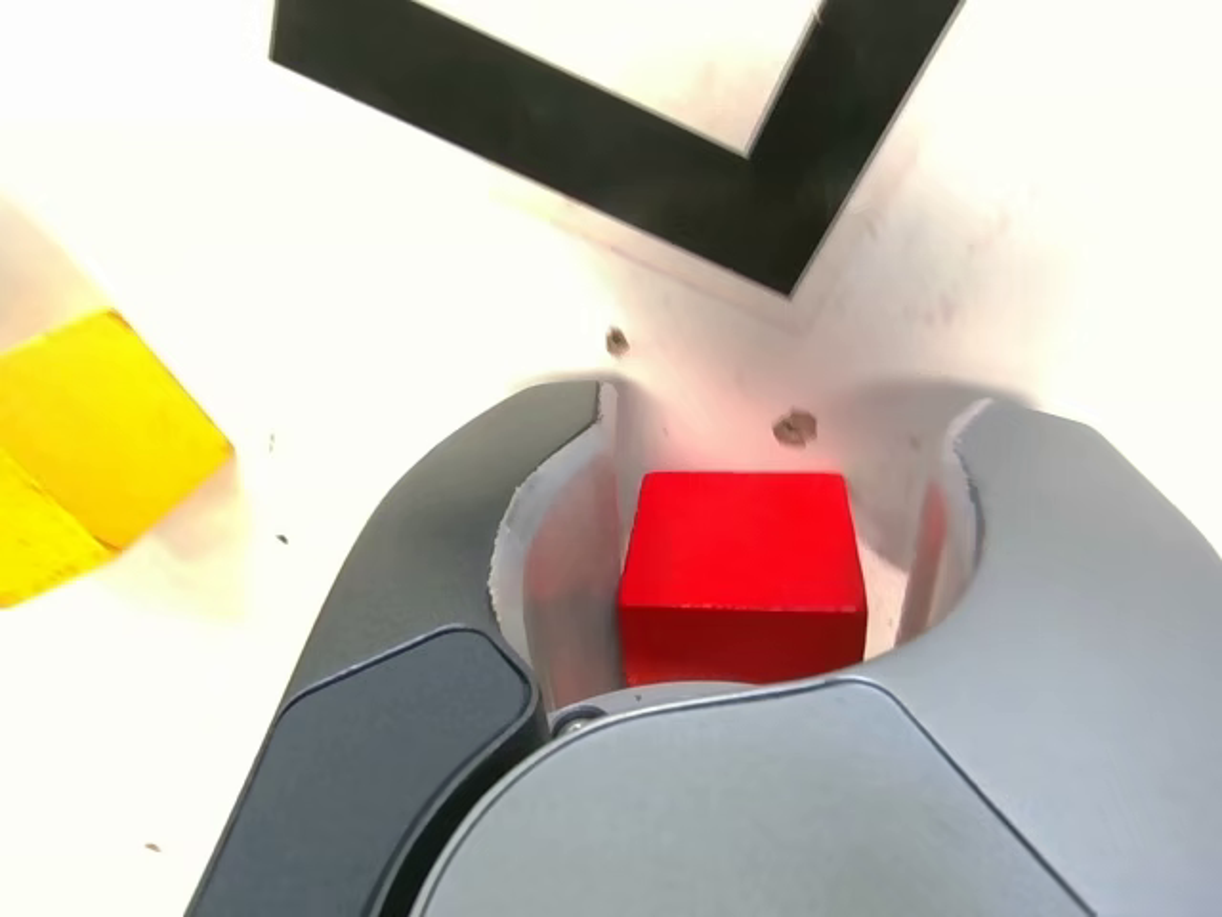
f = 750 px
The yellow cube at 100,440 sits 14.3 centimeters from the camera.
